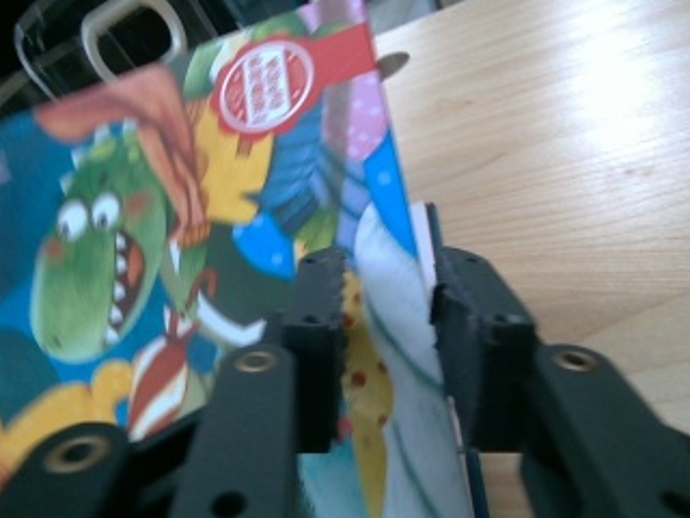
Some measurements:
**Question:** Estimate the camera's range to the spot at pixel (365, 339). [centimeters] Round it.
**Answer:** Approx. 11 cm.

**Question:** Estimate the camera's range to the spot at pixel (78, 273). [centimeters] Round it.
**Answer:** Approx. 17 cm.

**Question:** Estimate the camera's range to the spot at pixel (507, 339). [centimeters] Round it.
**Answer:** Approx. 7 cm.

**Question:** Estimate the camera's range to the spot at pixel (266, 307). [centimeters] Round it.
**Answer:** Approx. 13 cm.

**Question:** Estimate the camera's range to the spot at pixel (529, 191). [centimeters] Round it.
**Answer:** Approx. 21 cm.

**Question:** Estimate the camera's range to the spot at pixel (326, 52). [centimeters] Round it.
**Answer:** Approx. 16 cm.

